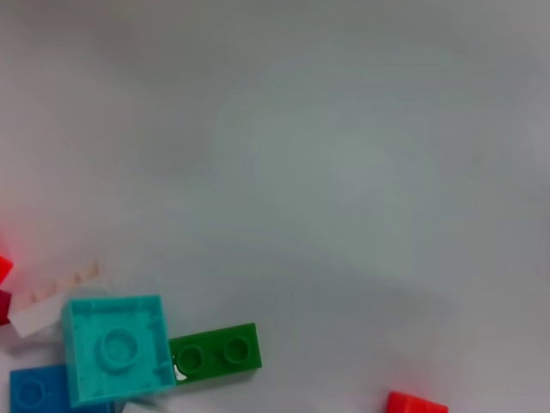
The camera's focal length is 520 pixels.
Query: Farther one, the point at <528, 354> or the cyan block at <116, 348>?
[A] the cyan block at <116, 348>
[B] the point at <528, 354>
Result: [B] the point at <528, 354>
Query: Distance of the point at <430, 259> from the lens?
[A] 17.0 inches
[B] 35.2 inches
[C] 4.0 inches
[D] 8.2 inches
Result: [D] 8.2 inches
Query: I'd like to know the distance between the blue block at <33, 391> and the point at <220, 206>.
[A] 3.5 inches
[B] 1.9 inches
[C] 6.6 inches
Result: [A] 3.5 inches
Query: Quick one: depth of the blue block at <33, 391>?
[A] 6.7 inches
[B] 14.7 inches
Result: [A] 6.7 inches
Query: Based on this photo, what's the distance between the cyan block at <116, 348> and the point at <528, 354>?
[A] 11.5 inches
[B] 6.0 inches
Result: [B] 6.0 inches
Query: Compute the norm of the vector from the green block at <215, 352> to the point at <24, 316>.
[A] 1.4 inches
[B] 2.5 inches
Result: [B] 2.5 inches
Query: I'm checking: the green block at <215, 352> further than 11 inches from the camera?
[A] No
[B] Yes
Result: [A] No
